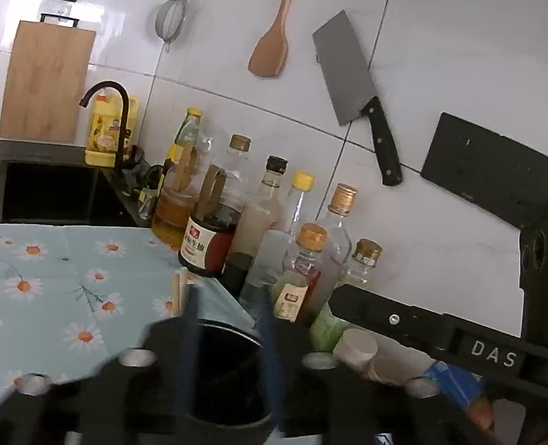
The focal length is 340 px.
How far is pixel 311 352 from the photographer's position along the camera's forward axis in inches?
3.38

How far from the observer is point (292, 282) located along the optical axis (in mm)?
437

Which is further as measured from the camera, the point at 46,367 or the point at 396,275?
the point at 396,275

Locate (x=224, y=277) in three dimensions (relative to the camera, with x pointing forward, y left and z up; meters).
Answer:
(0.592, 0.086, -0.098)

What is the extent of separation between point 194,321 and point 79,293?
434 millimetres

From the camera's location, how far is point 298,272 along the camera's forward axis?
436mm

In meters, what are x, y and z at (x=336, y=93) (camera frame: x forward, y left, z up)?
(0.501, -0.101, 0.201)

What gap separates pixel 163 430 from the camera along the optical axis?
0.07 meters

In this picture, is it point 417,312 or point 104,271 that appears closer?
point 417,312

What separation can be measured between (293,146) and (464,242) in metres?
0.33

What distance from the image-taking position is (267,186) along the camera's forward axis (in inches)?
21.46

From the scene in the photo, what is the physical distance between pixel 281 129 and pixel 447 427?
0.58 m

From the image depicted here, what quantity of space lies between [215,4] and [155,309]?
769 millimetres

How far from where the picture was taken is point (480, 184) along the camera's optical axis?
1.158 ft

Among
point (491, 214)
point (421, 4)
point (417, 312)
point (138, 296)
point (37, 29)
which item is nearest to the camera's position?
point (417, 312)

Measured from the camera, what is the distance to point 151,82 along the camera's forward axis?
102.2 cm

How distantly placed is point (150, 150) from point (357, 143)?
2.440 ft

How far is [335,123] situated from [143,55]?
782 mm

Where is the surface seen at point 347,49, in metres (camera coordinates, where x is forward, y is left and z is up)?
(0.473, -0.122, 0.266)

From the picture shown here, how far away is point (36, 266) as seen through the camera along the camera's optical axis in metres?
0.44

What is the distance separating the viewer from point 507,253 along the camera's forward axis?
1.086 ft

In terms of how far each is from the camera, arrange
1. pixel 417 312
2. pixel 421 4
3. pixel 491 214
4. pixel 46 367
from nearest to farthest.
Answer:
pixel 417 312 < pixel 46 367 < pixel 491 214 < pixel 421 4
